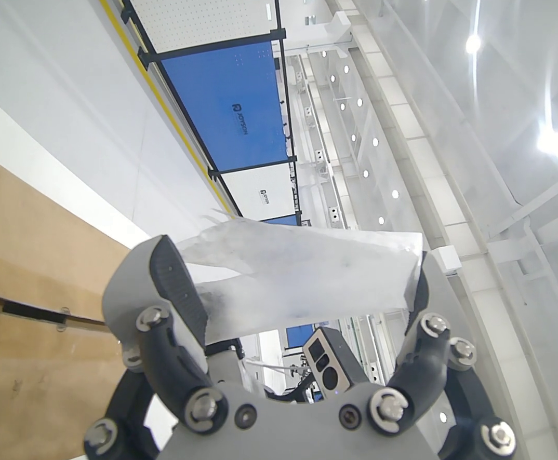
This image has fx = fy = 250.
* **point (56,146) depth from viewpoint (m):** 1.16
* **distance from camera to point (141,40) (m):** 2.01
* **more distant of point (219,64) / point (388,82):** point (388,82)
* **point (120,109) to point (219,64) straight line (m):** 0.96
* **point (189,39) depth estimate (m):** 1.99
